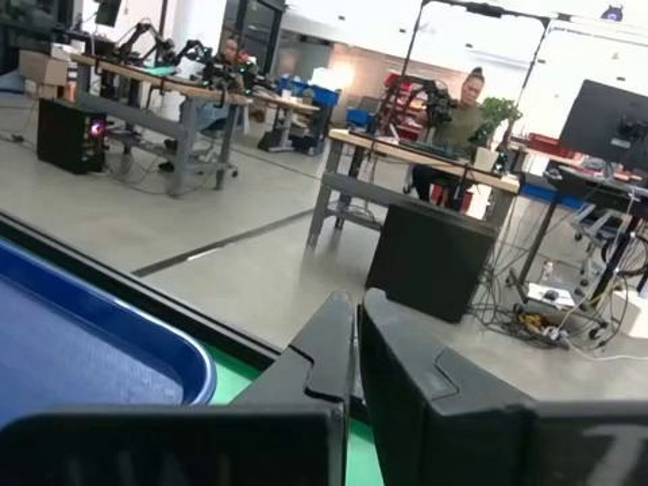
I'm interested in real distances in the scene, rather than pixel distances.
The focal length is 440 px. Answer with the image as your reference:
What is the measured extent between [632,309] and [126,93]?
409.6 centimetres

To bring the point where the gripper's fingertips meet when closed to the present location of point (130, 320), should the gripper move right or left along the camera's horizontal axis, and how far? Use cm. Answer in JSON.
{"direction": "left", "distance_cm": 17.0}

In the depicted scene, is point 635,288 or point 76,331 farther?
point 635,288

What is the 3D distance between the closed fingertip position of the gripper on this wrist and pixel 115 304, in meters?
0.318

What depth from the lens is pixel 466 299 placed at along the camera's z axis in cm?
250.6

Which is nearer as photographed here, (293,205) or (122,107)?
(122,107)

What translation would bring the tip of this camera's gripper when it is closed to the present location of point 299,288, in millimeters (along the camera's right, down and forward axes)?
(-147, 227, 2274)

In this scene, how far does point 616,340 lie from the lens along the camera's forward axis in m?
2.905

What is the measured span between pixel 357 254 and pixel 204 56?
1900 mm

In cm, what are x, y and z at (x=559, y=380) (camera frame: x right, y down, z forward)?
(122.3, 71.2, 226.9)

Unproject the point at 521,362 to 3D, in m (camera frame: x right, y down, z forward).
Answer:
(1.066, 0.644, 2.359)

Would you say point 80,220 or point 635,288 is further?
point 635,288

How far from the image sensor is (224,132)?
3.541 m

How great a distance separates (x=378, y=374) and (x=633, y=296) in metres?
3.643

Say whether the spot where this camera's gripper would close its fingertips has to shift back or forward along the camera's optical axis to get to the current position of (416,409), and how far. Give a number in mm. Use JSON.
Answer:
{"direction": "back", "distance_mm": 47}

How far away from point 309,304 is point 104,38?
8.995ft

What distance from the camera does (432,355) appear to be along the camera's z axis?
0.232ft

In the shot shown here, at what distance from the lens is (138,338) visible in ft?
1.169

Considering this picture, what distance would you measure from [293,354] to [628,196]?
3.169m

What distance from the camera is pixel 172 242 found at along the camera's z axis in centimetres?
247.4

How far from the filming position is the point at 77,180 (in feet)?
9.758

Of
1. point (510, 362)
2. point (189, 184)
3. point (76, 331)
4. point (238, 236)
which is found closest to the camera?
point (76, 331)

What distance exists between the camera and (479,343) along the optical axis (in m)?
2.431

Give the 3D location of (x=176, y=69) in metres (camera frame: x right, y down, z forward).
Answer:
(-1.131, -1.326, 3.300)

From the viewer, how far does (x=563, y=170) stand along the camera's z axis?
2.957m

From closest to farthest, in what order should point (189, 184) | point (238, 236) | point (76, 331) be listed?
point (76, 331), point (238, 236), point (189, 184)

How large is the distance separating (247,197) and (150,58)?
1325 millimetres
